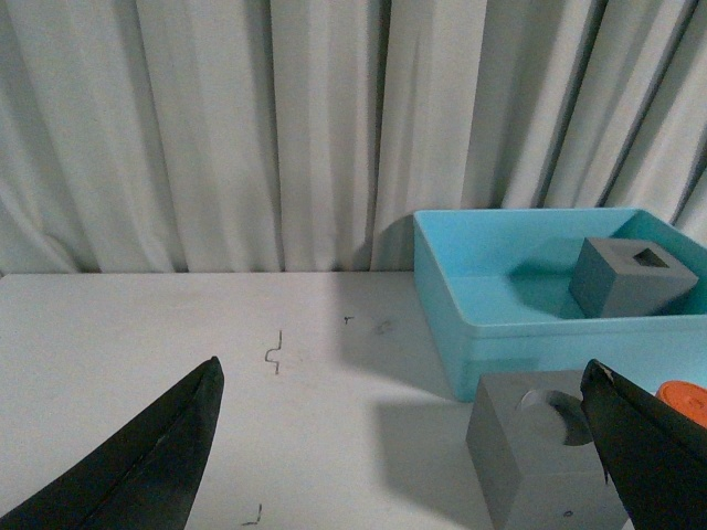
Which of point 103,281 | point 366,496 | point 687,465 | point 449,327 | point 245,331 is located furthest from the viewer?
point 103,281

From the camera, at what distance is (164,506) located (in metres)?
0.08

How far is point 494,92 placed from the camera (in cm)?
51.6

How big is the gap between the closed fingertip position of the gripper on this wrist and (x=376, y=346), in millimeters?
404

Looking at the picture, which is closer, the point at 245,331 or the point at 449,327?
the point at 449,327

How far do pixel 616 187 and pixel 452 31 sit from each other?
315 millimetres

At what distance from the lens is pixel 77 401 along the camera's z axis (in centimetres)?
43.0

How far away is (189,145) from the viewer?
0.51 metres

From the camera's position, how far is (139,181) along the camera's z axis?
0.54 m

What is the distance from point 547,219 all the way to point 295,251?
34.1 cm

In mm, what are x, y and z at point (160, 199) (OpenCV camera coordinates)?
(-248, -93, 566)

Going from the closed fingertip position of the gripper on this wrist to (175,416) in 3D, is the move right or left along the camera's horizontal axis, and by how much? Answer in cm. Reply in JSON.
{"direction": "left", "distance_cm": 4.1}

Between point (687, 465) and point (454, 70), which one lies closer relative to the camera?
point (687, 465)

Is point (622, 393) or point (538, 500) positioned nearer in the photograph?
point (622, 393)

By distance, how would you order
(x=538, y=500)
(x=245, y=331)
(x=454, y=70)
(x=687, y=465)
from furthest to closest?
(x=245, y=331) → (x=454, y=70) → (x=538, y=500) → (x=687, y=465)

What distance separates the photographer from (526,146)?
0.54 metres

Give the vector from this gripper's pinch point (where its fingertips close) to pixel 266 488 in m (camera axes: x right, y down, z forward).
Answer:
(-0.078, 0.154, 0.252)

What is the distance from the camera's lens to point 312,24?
0.44 m

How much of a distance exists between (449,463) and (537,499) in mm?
103

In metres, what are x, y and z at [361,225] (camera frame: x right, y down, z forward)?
(0.012, -0.061, 0.593)

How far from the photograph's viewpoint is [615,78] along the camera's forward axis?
48.6 cm

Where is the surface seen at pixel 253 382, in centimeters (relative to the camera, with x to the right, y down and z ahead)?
(-10.2, 11.4, 45.2)

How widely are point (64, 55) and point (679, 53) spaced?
65.9 centimetres

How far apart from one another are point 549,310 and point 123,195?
55.4 cm

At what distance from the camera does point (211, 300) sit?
1.869 ft

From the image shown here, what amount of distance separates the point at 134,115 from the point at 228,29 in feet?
0.49

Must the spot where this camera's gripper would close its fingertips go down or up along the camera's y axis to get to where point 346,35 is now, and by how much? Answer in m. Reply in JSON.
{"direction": "up", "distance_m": 0.268}
